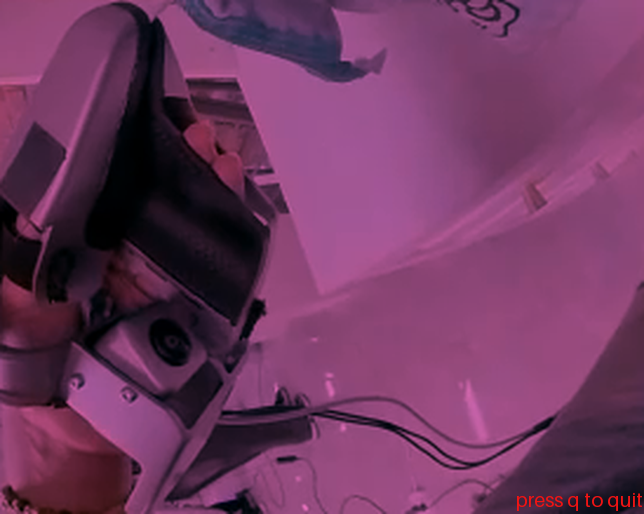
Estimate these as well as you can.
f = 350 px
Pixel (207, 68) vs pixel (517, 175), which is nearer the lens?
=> Pixel (517, 175)
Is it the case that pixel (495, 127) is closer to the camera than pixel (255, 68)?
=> Yes
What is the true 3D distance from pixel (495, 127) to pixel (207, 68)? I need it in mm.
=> Approximately 413 mm
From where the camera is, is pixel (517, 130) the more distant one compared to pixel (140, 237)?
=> Yes
